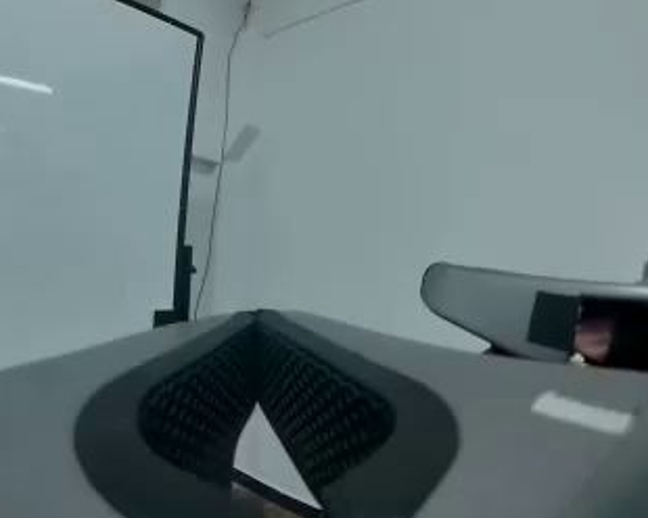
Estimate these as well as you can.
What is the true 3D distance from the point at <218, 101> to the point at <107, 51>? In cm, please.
76.2 cm

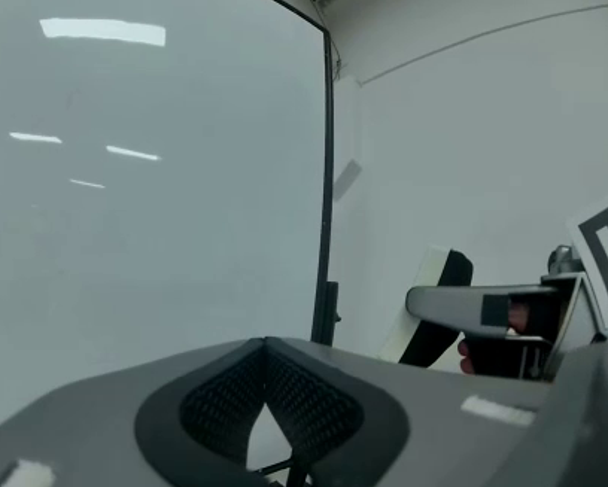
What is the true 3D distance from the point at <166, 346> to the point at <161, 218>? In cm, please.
13.9 cm

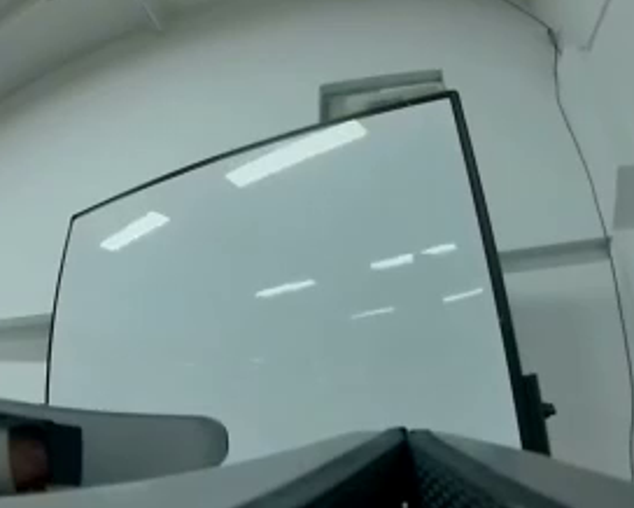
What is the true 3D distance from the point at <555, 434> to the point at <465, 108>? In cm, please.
106.3 cm

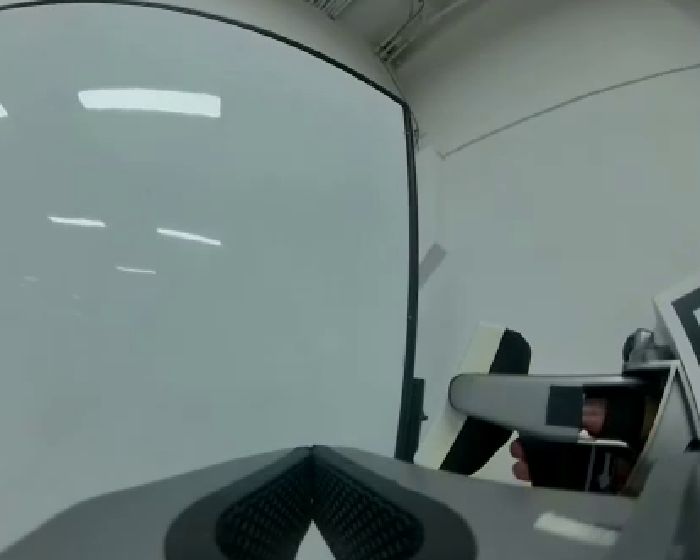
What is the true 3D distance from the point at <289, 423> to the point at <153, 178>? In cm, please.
31.4 cm

